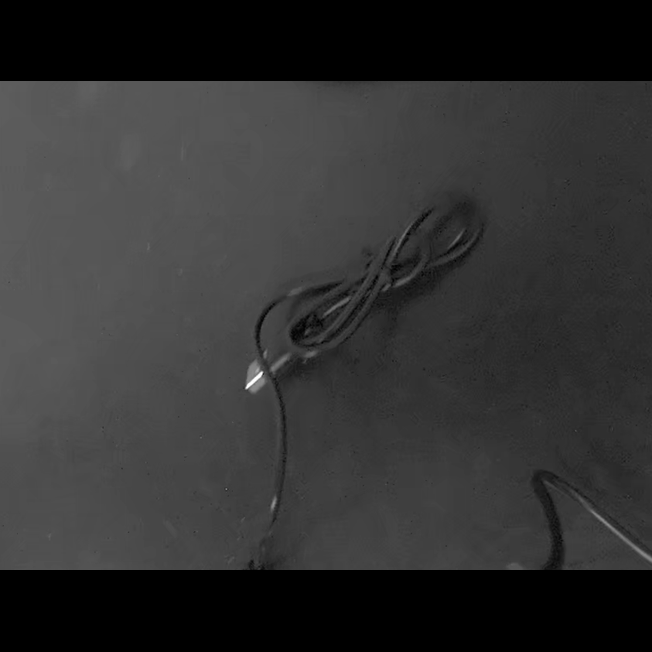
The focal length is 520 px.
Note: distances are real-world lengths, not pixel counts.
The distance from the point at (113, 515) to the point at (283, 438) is 9.3 centimeters.
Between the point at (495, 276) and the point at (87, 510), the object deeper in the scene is the point at (87, 510).
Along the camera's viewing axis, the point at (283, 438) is 19.2 centimeters out.
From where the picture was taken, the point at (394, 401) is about 17.8 centimeters away.
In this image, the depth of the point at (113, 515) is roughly 22.4 centimeters.
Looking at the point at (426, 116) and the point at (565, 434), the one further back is the point at (426, 116).
